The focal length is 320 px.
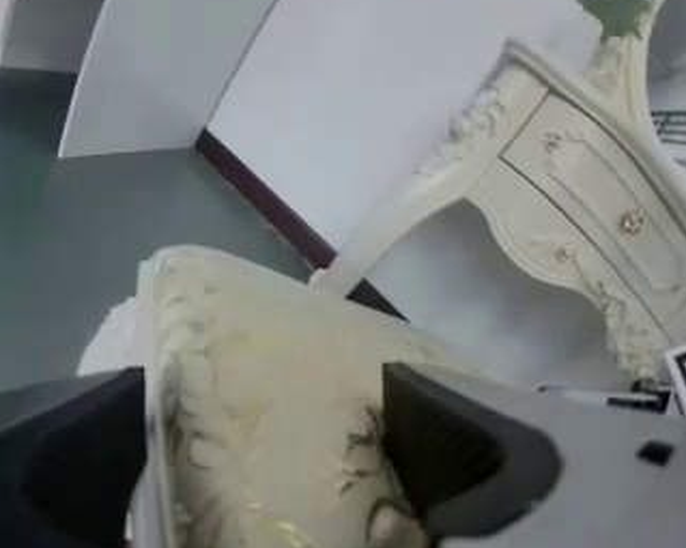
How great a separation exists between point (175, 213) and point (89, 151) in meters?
0.329

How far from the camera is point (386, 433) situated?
0.100 m

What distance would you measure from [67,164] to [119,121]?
0.201 meters

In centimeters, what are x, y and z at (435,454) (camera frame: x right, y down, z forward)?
(2.3, 4.3, 7.6)

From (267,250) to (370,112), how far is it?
0.542 meters

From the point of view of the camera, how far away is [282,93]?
977 millimetres

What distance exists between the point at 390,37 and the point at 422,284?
756 mm

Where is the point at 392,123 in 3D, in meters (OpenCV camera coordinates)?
(0.160, -0.439, 0.906)

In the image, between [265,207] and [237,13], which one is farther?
[265,207]

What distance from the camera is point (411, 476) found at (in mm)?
87

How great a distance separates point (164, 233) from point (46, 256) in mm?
314

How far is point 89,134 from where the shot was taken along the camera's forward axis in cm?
66.1

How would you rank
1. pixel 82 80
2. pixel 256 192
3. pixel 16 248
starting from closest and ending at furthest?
1. pixel 16 248
2. pixel 82 80
3. pixel 256 192

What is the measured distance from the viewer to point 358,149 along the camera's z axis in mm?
967

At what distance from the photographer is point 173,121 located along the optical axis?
92.8 centimetres

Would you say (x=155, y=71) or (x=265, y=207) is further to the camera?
(x=265, y=207)

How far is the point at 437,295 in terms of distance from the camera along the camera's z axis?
102.0cm

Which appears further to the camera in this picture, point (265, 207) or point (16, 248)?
point (265, 207)

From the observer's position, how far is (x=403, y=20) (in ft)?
2.565

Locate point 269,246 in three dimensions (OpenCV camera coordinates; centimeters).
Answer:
(-23.8, -8.9, 104.4)

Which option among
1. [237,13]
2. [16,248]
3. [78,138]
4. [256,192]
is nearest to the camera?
[16,248]

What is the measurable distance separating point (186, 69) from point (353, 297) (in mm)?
928

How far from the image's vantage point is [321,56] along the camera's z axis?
2.934 feet
